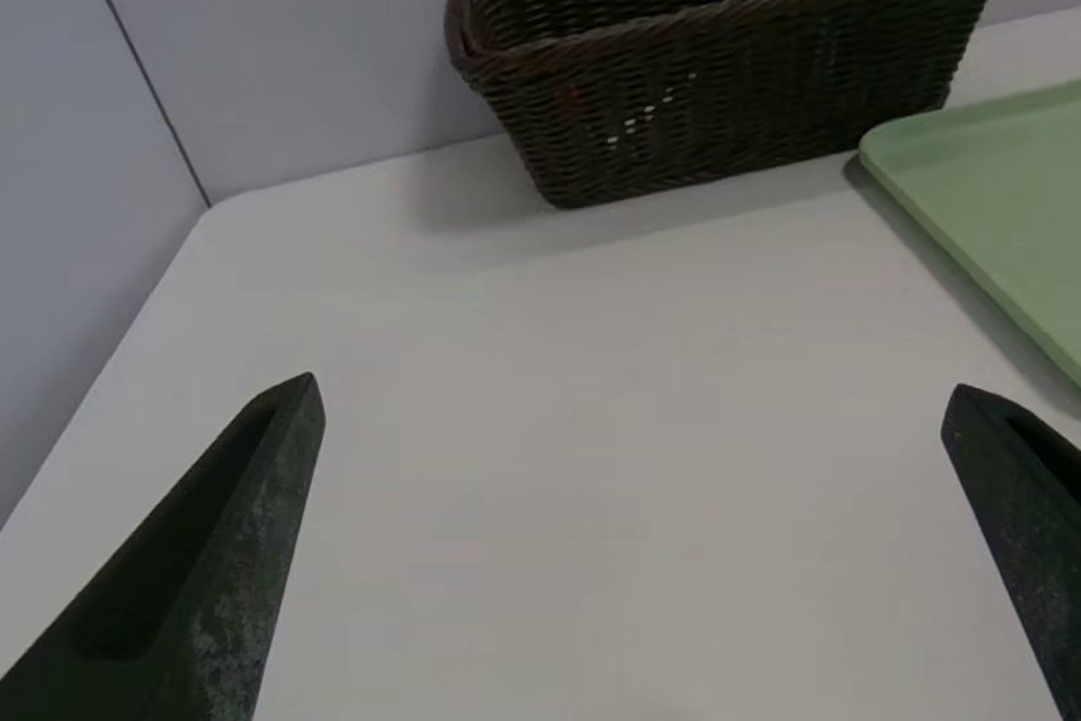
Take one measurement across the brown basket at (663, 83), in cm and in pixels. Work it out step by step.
True size ~ 25.7 cm
Edge pixels: (469, 83), (949, 83)
Apparent size = 949 - 469 = 480 px
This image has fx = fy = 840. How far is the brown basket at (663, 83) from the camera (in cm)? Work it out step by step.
Distance from the camera = focal length * true size / apparent size = 840 * 25.7 / 480 = 45.0 cm
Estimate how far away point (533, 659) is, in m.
0.25
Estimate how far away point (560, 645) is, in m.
0.25
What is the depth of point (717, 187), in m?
0.47
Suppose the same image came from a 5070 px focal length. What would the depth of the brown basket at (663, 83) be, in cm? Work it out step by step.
Distance from the camera = focal length * true size / apparent size = 5070 * 25.7 / 480 = 271.5 cm
